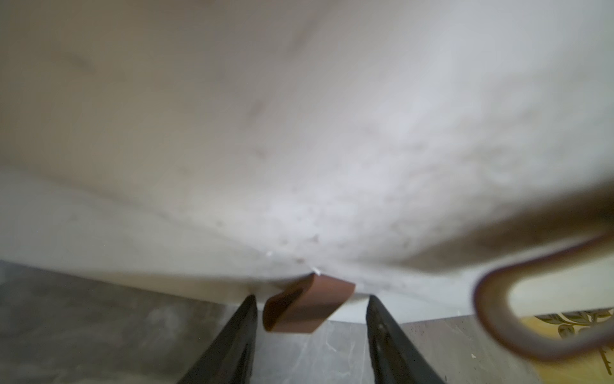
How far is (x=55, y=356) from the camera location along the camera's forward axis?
6.8 centimetres

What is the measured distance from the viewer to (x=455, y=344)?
0.736 feet

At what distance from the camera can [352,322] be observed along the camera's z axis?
0.485 ft

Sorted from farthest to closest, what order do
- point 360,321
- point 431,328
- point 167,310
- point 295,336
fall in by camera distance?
1. point 431,328
2. point 360,321
3. point 295,336
4. point 167,310

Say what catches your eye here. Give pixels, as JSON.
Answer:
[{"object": "brown handle", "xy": [309, 307]}]

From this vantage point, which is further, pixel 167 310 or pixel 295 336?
pixel 295 336

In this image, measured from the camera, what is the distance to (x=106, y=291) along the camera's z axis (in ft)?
0.269

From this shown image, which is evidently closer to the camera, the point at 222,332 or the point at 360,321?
the point at 222,332

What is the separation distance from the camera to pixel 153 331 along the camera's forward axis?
85 mm

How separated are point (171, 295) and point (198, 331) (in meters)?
0.019

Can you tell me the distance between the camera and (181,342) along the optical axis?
8.9cm

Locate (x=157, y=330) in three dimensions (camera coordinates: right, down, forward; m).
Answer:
(-0.061, 0.054, 0.086)

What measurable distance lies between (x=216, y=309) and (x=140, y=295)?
0.031 meters

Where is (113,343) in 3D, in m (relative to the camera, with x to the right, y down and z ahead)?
(-0.071, 0.053, 0.077)

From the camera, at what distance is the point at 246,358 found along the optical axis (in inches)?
3.23

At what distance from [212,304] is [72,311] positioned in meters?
0.047

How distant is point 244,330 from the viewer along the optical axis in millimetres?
79

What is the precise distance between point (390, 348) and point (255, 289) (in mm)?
54
